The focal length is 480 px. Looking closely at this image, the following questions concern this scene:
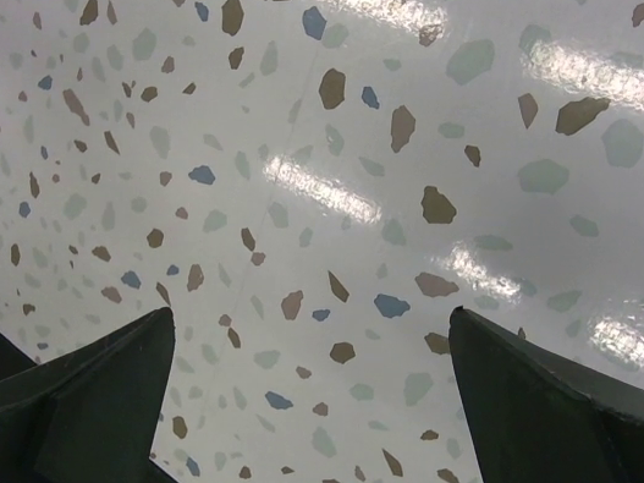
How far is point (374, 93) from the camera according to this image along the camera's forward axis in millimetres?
231

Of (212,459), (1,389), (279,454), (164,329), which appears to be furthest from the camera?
(212,459)

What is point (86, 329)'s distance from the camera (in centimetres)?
37.0

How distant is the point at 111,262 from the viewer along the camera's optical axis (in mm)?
340

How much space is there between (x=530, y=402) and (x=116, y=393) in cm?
8.7

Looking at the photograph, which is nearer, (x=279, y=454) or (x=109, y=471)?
(x=109, y=471)

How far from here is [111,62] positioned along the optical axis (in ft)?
0.993

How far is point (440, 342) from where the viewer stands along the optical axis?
240mm

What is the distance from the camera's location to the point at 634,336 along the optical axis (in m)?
0.200

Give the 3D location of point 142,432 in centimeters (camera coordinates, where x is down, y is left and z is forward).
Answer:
(4.8, 4.5, 11.8)

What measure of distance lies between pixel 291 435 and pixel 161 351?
0.188 metres

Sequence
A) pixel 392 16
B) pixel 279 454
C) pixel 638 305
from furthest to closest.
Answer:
1. pixel 279 454
2. pixel 392 16
3. pixel 638 305

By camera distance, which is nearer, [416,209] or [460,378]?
[460,378]

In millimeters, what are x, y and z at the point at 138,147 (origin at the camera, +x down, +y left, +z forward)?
(-60, 117, 306)

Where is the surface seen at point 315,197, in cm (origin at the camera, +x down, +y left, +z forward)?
(-2.3, 0.3, 25.6)

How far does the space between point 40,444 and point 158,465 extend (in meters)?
0.332

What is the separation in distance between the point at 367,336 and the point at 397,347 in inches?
0.69

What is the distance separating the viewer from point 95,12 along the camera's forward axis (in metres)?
0.301

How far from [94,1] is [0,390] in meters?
0.291

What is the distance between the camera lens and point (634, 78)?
0.606 ft

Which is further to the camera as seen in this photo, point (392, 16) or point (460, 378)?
point (392, 16)

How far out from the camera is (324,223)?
0.842 feet
